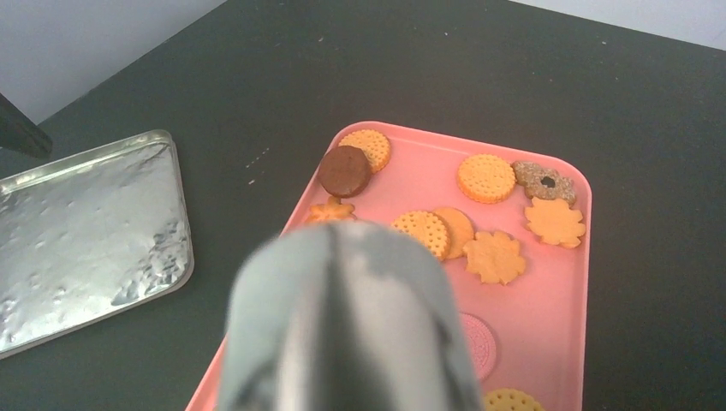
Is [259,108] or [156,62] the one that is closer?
[259,108]

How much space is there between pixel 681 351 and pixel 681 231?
0.09m

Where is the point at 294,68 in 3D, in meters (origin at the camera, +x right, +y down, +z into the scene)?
(-0.076, -0.161, 0.432)

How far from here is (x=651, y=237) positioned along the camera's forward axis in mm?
274

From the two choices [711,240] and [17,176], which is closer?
[711,240]

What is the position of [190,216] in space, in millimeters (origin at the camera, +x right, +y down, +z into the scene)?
(-148, 8, 324)

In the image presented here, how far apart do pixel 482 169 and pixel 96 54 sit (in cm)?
52.2

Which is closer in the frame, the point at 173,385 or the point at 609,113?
the point at 173,385

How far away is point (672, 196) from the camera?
29.1cm

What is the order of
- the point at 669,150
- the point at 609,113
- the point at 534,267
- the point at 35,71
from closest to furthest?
the point at 534,267 → the point at 669,150 → the point at 609,113 → the point at 35,71

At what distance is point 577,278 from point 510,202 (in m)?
0.07

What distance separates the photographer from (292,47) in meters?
0.46

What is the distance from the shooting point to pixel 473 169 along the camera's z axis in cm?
30.9

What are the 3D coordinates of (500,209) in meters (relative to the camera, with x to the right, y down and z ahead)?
(0.113, 0.002, 0.296)

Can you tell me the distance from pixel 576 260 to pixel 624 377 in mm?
77

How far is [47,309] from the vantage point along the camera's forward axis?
0.925 ft

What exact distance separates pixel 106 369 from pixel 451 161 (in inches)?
12.17

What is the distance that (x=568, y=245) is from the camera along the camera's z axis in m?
0.26

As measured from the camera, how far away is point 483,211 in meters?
0.30

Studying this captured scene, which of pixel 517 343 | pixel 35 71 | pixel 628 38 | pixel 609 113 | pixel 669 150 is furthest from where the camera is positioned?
pixel 35 71

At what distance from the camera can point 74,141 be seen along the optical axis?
395 mm

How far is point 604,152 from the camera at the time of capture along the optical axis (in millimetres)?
321

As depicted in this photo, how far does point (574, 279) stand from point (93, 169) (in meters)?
0.43
